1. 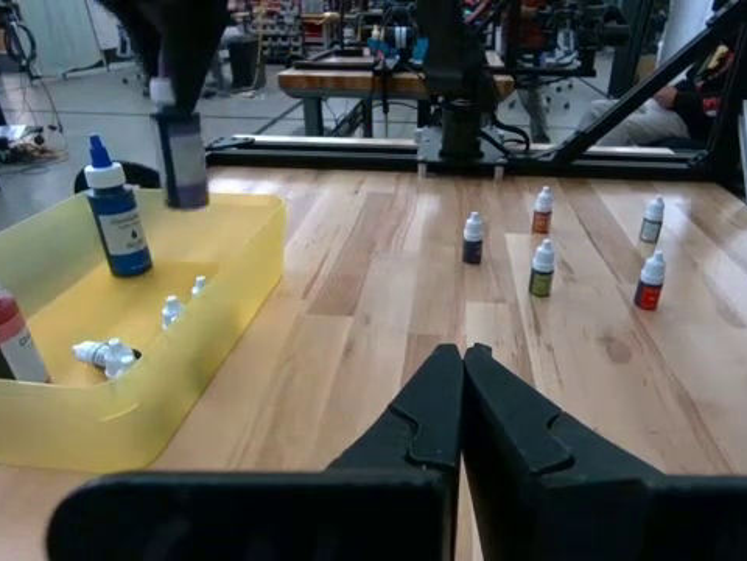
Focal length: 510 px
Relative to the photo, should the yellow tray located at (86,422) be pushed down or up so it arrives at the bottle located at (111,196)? Up.
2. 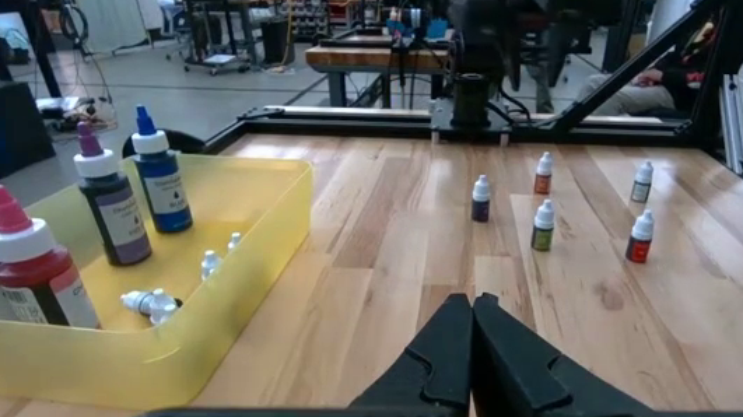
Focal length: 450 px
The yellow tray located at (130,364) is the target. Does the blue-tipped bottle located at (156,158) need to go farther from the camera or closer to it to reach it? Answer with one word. Closer.
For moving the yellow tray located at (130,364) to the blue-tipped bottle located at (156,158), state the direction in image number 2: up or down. Up.
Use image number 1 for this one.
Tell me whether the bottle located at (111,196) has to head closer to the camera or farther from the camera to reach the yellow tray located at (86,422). Closer.
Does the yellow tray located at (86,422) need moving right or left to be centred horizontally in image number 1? Right.
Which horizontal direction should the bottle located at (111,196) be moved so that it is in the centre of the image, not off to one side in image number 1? Right.
